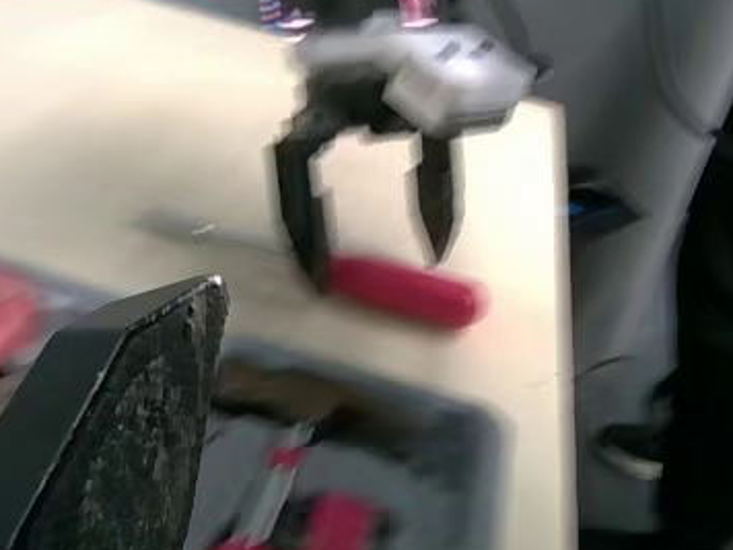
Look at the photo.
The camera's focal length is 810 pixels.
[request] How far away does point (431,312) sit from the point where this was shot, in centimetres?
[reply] 36.2
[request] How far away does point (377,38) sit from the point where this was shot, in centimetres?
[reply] 31.9
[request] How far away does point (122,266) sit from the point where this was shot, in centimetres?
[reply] 35.4
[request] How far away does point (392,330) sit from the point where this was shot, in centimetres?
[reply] 35.3
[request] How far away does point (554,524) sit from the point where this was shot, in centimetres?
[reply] 27.3
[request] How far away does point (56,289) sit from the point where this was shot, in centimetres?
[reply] 31.4
